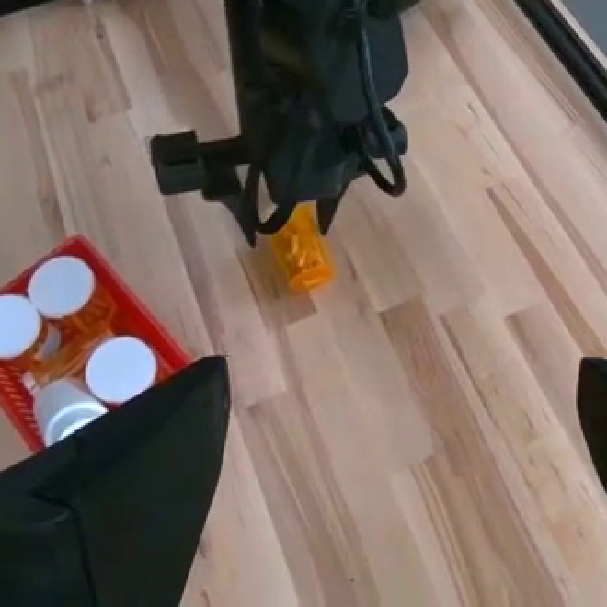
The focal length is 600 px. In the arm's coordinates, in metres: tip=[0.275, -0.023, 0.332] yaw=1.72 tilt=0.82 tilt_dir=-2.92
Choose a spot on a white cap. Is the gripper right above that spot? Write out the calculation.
White cap: pixel (122, 361)
Spot straight below the gripper: (405, 521)
Gap right in the picture ≈ -0.184 m
Gap up in the picture ≈ 0.092 m
Picture right, in the arm's axes = (cos(yaw), sin(yaw)) = (cos(1.72), sin(1.72)) = (-0.149, 0.989)
Picture up, in the arm's axes = (-sin(yaw), cos(yaw)) = (-0.989, -0.149)
Move = gap right × picture right + gap up × picture up = -0.184 × (-0.149, 0.989) + 0.092 × (-0.989, -0.149) = (-0.064, -0.196) m
Goal = tip + move = (0.275, -0.023) + (-0.064, -0.196) = (0.211, -0.219) m
Distance to move = √((-0.064)² + (-0.196)²) = 0.206 m
Lined up (within 0.02 m)? 0.206 ≥ 0.02, so no
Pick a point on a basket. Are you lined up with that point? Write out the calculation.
Basket: pixel (135, 322)
Spot straight below the gripper: (405, 521)
Gap right in the picture ≈ -0.186 m
Gap up in the picture ≈ 0.125 m
Picture right, in the arm's axes = (cos(yaw), sin(yaw)) = (cos(1.72), sin(1.72)) = (-0.149, 0.989)
Picture up, in the arm's axes = (-sin(yaw), cos(yaw)) = (-0.989, -0.149)
Move = gap right × picture right + gap up × picture up = -0.186 × (-0.149, 0.989) + 0.125 × (-0.989, -0.149) = (-0.096, -0.203) m
Goal = tip + move = (0.275, -0.023) + (-0.096, -0.203) = (0.179, -0.226) m
Distance to move = √((-0.096)² + (-0.203)²) = 0.225 m
Lined up (within 0.02 m)? 0.225 ≥ 0.02, so no
